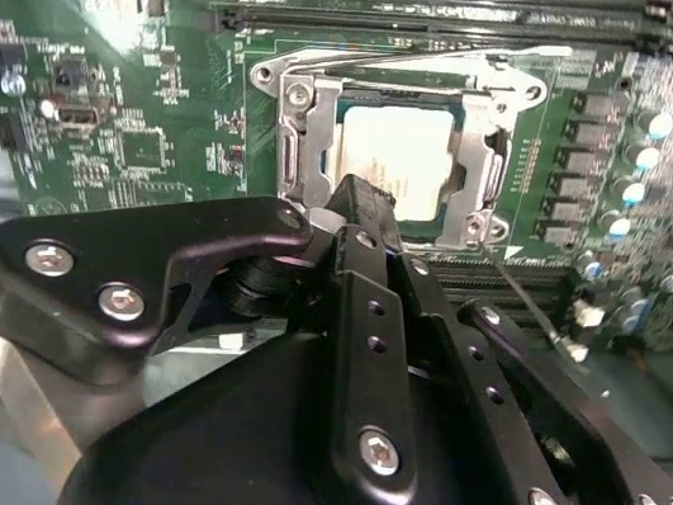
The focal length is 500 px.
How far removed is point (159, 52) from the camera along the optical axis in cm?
16.7

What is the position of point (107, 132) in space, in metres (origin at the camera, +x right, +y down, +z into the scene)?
(-0.085, -0.044, 0.181)

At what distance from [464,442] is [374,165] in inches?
4.64

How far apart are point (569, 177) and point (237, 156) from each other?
4.92 inches

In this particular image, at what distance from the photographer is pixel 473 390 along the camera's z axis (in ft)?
0.286

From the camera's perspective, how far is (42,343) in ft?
0.222

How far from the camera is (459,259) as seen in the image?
0.702 feet

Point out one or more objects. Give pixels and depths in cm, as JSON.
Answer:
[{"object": "cpu", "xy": [402, 157], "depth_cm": 18.0}]

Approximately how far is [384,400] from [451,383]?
0.022 meters

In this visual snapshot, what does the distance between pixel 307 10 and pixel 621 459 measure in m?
0.147

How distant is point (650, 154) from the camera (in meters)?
0.182

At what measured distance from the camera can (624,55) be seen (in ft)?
0.561

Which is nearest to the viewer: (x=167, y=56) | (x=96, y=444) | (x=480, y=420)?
(x=96, y=444)

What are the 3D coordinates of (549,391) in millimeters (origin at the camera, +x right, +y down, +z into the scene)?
(44, 29, 106)

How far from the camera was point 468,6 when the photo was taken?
16.0 cm

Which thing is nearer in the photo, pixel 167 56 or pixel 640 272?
pixel 167 56

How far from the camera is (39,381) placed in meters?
0.067

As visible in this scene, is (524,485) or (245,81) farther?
(245,81)
